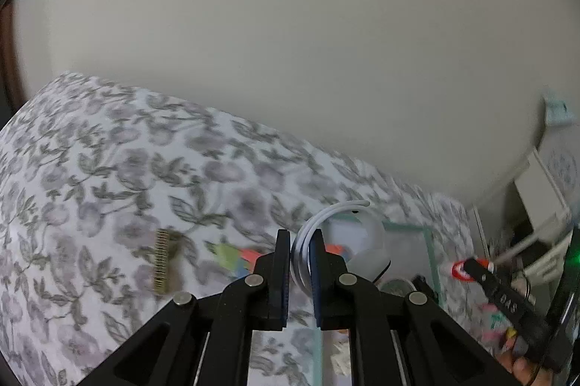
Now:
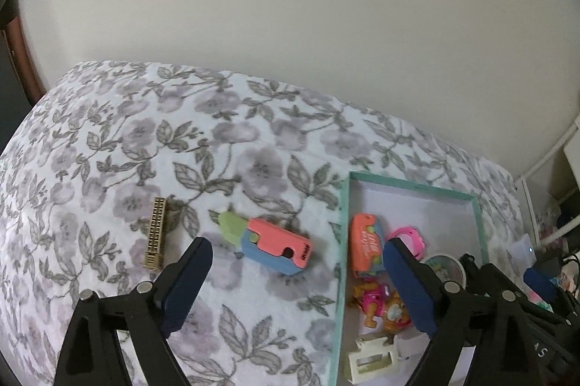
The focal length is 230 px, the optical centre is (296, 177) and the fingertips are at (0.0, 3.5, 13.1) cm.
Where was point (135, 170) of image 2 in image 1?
[132, 199]
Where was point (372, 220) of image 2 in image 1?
[339, 249]
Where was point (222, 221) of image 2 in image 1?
[218, 250]
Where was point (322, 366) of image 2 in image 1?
[306, 366]
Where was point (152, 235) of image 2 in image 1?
[159, 262]
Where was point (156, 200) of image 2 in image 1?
[160, 231]
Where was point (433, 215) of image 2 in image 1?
[390, 244]
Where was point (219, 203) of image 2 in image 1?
[213, 235]
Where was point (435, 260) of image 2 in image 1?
[392, 283]
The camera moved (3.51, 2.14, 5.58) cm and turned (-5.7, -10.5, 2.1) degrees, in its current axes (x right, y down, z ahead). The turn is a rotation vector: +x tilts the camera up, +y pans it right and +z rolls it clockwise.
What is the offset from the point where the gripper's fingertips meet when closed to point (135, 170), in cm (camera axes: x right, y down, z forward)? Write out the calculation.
In image 1: (132, 199)
Lens distortion: noticeable, but triangulation still works here
Without the rotation = (132, 199) rotated by (5.7, 10.5, -2.1) degrees = (190, 180)
Disparity in x = 190 - 135 = 55 px
Pixels from centre = 190 - 296 = -106 px
Depth = (focal length · move right - pixels from centre · move ahead) / disparity = (230 · 3.51 - (-106) · 5.58) / 55 = (807.3 - (-591.48)) / 55 = 1398.78 / 55 = 25.4 cm
Right of the camera ≈ -21.6 cm
Down from the camera ≈ -1.0 cm
Offset = (right, down, depth) - fingertips = (-21.6, -1.0, 25.4) - (0.0, 3.5, 13.1) = (-21.6, -4.5, 12.3) cm
If I closed now, would that point be between the fingertips? no
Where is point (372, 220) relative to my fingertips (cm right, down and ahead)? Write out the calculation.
In image 1: (339, 249)
Lens distortion: small
Without the rotation = (339, 249) rotated by (5.7, 10.5, -2.1) degrees = (385, 225)
Disparity in x = 385 - 372 = 13 px
Pixels from centre = 385 - 296 = 89 px
Depth = (focal length · move right - pixels from centre · move ahead) / disparity = (230 · 3.51 - 89 · 5.58) / 13 = (807.3 - 496.62) / 13 = 310.68 / 13 = 23.9 cm
Right of the camera ≈ 8.2 cm
Down from the camera ≈ 4.7 cm
Offset = (right, down, depth) - fingertips = (8.2, 4.7, 23.9) - (0.0, 3.5, 13.1) = (8.2, 1.2, 10.8) cm
If I closed now, would that point be between the fingertips? no
